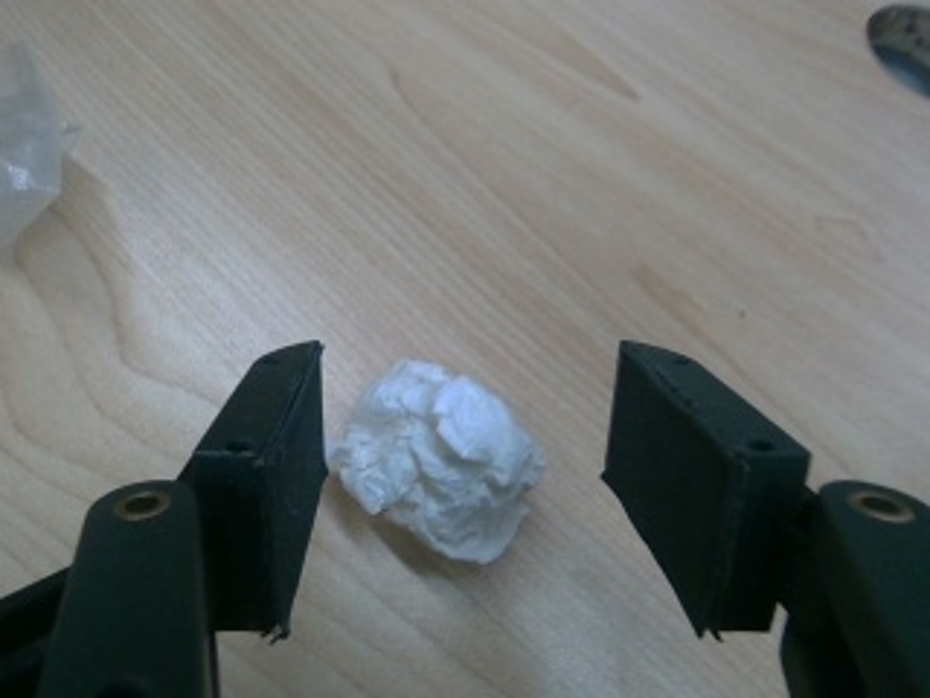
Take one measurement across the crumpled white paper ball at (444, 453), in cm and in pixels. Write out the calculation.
Physical size ≈ 3.0 cm
Edge pixels: (403, 526), (483, 387)
Size in pixels = √((483 - 403)² + (526 - 387)²) = 160 px
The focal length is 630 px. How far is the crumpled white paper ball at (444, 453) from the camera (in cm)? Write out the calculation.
Distance = focal length · physical size / size in pixels = 630 · 3.0 / 160 = 11.8 cm
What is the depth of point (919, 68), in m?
0.227
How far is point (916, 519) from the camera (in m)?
0.064
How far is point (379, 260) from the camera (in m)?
0.157
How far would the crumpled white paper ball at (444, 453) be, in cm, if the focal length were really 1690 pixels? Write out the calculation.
Distance = focal length · physical size / size in pixels = 1690 · 3.0 / 160 = 31.7 cm
